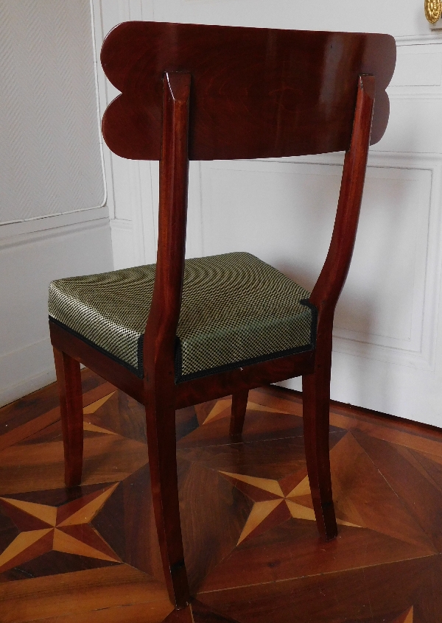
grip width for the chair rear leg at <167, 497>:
0.04 m
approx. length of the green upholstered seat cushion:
0.49 m
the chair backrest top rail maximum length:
0.42 m
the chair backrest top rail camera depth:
1.51 m
